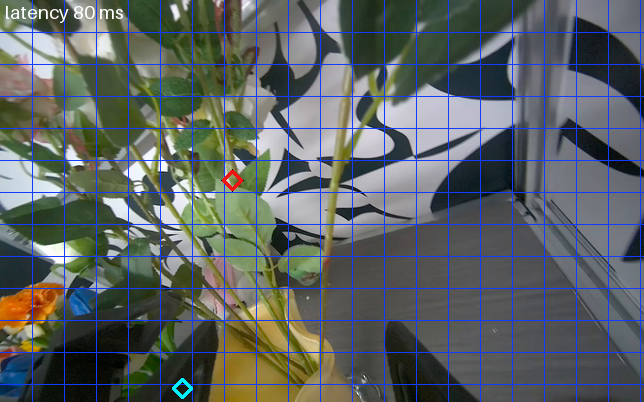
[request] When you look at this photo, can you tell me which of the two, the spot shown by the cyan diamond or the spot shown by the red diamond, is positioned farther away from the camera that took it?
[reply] The spot shown by the red diamond
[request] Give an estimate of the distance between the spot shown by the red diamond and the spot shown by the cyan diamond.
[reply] Approx. 0.135 meters
